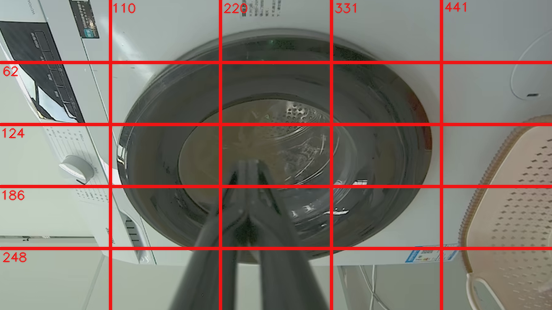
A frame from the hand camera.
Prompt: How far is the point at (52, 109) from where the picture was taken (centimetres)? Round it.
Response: 42 cm

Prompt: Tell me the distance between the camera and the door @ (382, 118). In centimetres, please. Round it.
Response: 43 cm

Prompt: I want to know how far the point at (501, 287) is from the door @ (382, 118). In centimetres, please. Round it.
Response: 34 cm

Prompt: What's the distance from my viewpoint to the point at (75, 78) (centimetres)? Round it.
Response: 39 cm

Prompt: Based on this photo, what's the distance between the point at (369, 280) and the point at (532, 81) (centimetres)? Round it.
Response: 110 cm

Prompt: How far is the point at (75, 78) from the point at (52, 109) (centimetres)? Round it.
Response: 8 cm

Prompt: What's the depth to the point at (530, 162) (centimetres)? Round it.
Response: 47 cm

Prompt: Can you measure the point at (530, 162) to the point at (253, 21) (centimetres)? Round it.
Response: 44 cm

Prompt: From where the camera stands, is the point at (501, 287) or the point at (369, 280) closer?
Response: The point at (501, 287)

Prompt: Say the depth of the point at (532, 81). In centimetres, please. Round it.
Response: 46 cm

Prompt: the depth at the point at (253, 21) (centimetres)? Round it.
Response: 37 cm

